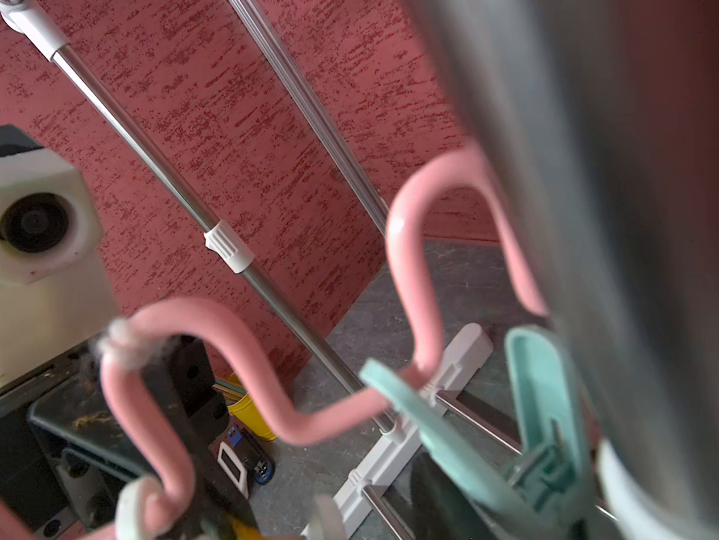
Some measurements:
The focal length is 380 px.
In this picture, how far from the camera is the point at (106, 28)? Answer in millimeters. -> 588 millimeters
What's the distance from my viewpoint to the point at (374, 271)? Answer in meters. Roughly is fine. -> 1.01 meters
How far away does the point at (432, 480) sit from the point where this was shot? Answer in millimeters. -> 86 millimeters
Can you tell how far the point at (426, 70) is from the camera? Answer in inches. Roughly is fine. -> 23 inches
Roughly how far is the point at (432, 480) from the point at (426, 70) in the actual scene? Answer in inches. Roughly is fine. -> 24 inches
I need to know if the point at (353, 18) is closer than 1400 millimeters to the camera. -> Yes
